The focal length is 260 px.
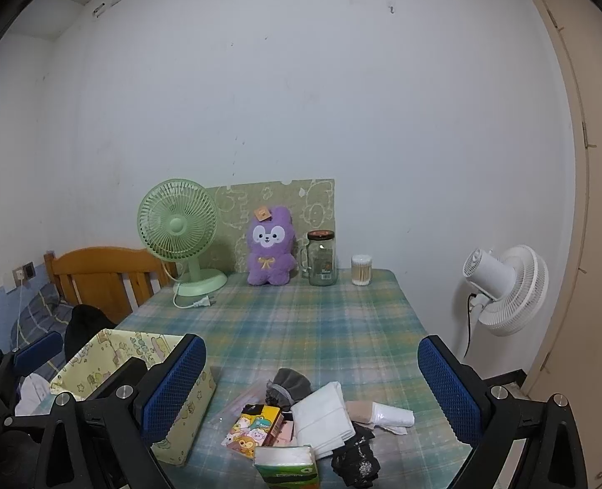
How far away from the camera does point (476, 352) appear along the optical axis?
84.9 centimetres

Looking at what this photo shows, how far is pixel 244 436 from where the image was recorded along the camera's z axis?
22.1 cm

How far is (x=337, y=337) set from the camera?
1.484ft

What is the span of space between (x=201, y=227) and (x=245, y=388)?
417mm

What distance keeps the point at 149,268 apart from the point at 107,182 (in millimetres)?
395

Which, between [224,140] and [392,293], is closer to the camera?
[392,293]

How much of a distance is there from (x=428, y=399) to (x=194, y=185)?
64.8 centimetres

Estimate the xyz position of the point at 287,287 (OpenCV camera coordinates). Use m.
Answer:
(-0.037, 0.118, 0.694)

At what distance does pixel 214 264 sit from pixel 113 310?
23.66 inches

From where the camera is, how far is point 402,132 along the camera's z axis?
67.2 centimetres

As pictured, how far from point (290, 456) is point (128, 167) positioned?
981mm

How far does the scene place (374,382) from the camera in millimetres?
331

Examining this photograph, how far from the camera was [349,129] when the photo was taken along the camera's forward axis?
0.69 metres

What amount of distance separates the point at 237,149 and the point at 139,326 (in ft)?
1.85

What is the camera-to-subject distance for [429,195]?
71.3 centimetres

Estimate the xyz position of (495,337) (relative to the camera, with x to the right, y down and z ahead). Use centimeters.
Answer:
(84.6, 39.2, 82.4)

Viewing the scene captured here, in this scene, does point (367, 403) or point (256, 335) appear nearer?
point (367, 403)

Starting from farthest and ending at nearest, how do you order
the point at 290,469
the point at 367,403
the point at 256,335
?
the point at 256,335
the point at 367,403
the point at 290,469

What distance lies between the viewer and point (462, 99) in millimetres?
612

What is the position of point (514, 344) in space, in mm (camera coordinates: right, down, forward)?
(1013, 453, 825)

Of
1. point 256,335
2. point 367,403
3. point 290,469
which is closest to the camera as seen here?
point 290,469

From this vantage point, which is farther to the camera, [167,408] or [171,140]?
[171,140]

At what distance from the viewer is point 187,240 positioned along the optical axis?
0.60 metres
